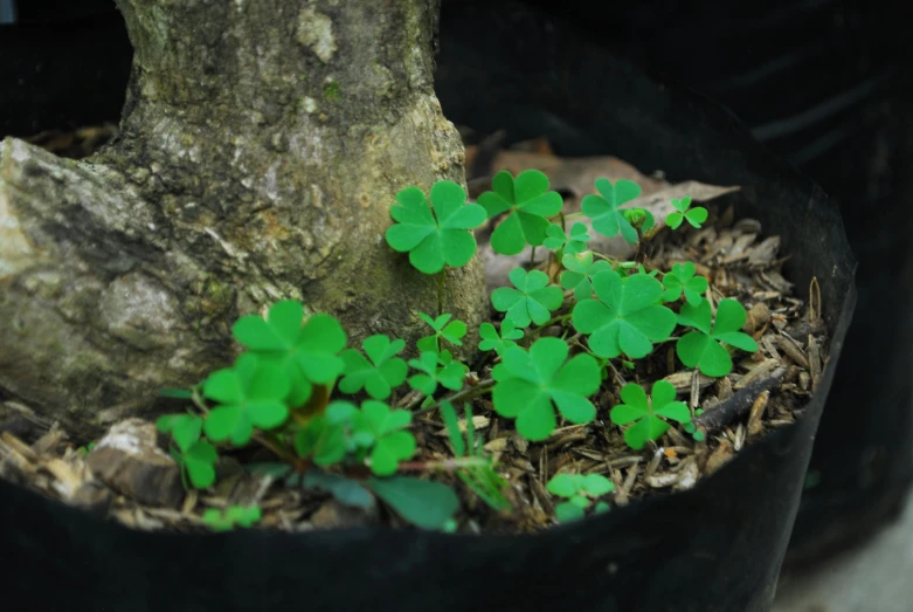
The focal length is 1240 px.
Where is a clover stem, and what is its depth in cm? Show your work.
Position in the image: (461, 396)
Endpoints: (413, 414), (493, 383)
Size in the image = sqrt((493 - 413)^2 + (414 - 383)^2) = 86 px
Real size ≈ 1.7 cm
Depth = focal length * real size / size in the image = 1240 * 1.7 / 86 = 24.5 cm
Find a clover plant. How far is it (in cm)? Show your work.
Position in the image: (517, 385)
Endpoints: (175, 455), (704, 282)
Size in the image = sqrt((704 - 175)^2 + (455 - 282)^2) = 557 px
Real size ≈ 10.5 cm
Depth = focal length * real size / size in the image = 1240 * 10.5 / 557 = 23.4 cm
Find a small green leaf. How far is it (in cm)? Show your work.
Position in the image: (435, 227)
Endpoints: (386, 233), (484, 220)
Size in the image = sqrt((484 - 386)^2 + (233 - 220)^2) = 99 px
Real size ≈ 2.0 cm
Depth = focal length * real size / size in the image = 1240 * 2.0 / 99 = 25.1 cm
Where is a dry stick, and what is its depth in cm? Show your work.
Position in the image: (737, 404)
Endpoints: (698, 428), (786, 370)
Size in the image = sqrt((786 - 698)^2 + (428 - 370)^2) = 105 px
Real size ≈ 2.2 cm
Depth = focal length * real size / size in the image = 1240 * 2.2 / 105 = 26.0 cm
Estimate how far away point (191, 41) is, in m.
0.24
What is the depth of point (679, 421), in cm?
24.9
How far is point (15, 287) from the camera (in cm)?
22.7
